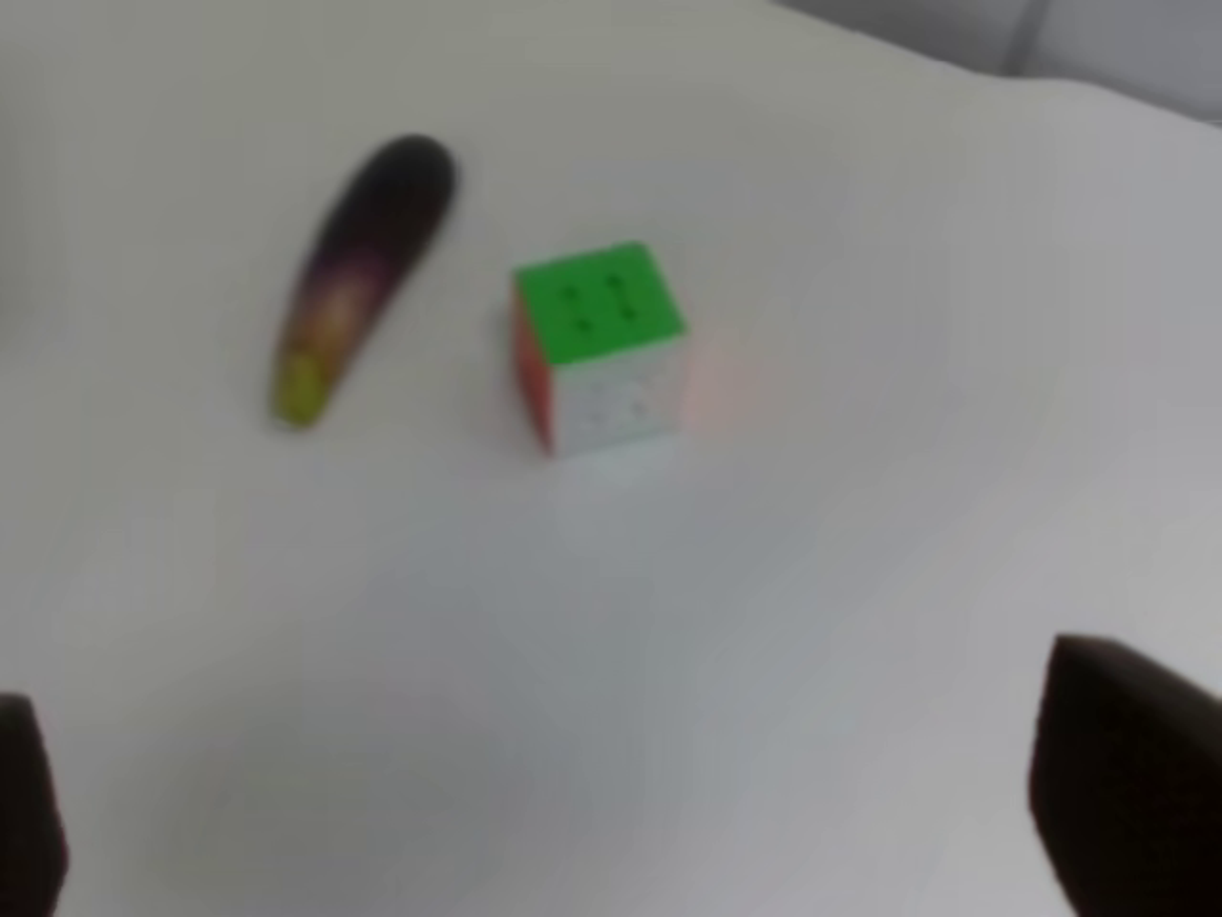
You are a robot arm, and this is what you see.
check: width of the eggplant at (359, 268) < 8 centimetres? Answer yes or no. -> yes
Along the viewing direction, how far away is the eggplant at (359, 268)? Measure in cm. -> 46.8 centimetres
